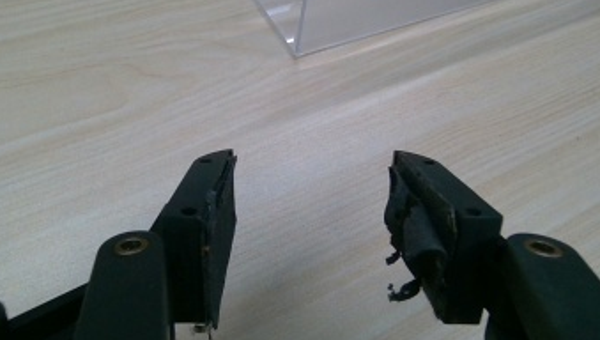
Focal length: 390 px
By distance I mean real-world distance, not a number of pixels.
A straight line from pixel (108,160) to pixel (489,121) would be 16.8 centimetres long.
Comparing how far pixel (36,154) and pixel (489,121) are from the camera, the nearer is pixel (36,154).
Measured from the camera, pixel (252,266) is 13.4 centimetres away.
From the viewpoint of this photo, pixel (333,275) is 13.6 centimetres away.
